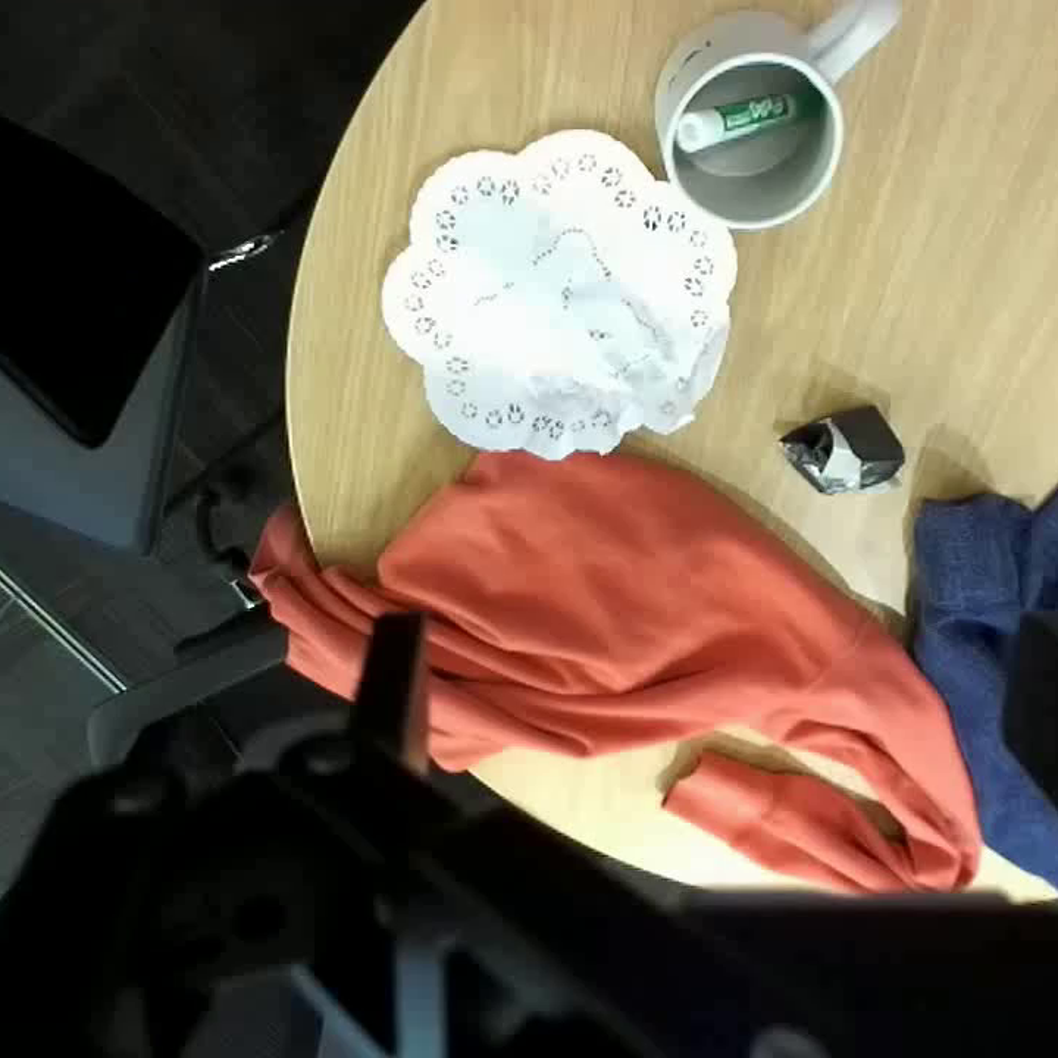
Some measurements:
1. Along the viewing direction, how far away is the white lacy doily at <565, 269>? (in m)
Depth: 0.682 m.
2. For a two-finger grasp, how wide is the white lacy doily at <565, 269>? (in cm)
Somewhere near 22.6 cm.
